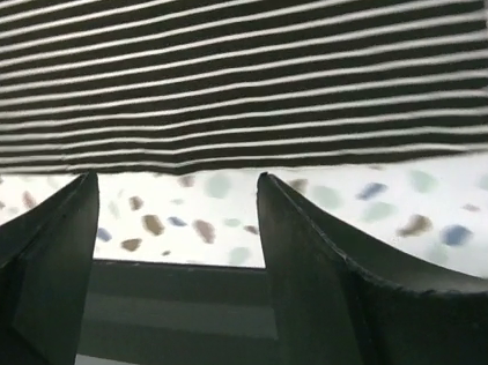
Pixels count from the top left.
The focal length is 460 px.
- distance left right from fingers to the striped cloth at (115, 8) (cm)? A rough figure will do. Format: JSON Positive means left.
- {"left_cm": 4}
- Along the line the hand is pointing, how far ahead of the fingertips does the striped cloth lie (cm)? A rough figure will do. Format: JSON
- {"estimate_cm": 15}
